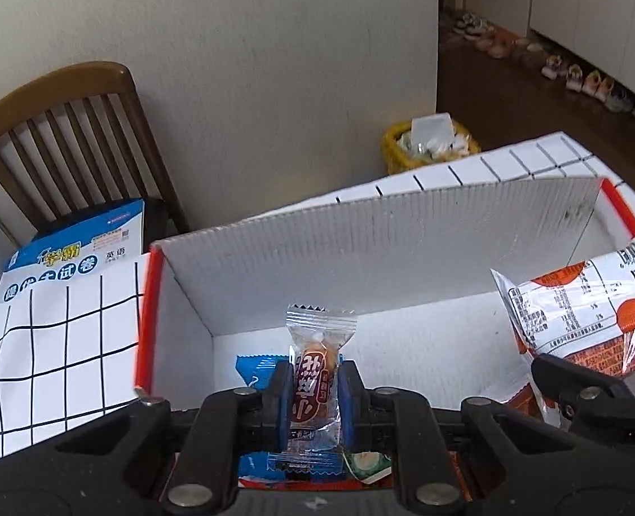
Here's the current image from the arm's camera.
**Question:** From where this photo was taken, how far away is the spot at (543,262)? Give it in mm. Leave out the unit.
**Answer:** 270

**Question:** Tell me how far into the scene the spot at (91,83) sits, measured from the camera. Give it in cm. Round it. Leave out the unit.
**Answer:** 69

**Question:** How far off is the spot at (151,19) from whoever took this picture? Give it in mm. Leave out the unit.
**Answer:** 725

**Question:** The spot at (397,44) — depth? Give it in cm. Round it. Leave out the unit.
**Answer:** 98

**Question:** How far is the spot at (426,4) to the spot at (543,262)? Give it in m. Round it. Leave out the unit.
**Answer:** 0.92

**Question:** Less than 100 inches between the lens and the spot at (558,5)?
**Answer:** yes

